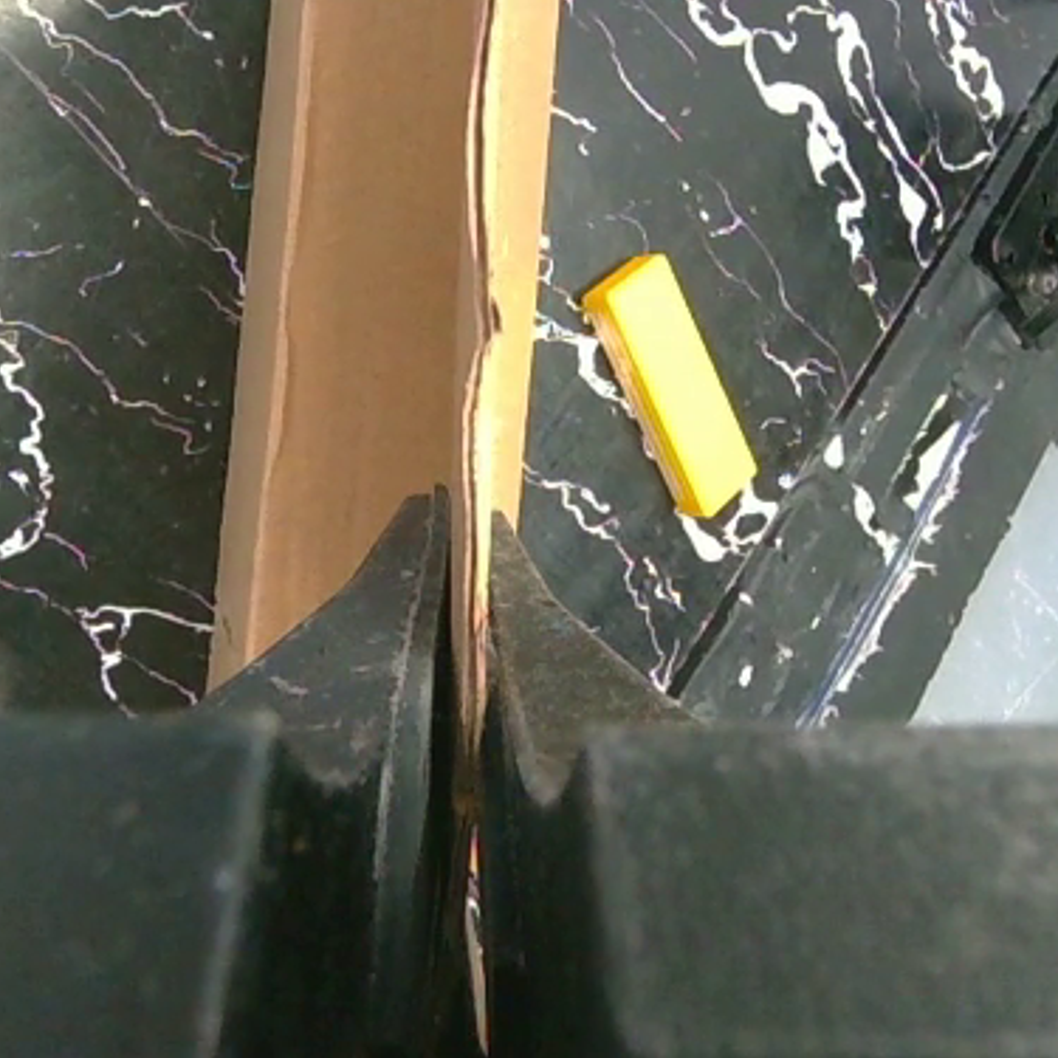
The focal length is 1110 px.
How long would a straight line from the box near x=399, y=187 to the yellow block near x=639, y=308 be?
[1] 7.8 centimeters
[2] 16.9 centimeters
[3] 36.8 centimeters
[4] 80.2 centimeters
[2] 16.9 centimeters
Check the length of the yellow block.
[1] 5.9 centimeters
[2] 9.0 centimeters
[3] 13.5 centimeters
[2] 9.0 centimeters
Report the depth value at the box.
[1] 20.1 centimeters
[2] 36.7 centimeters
[1] 20.1 centimeters
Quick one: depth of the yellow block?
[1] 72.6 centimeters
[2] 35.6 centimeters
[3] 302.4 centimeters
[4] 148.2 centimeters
[2] 35.6 centimeters
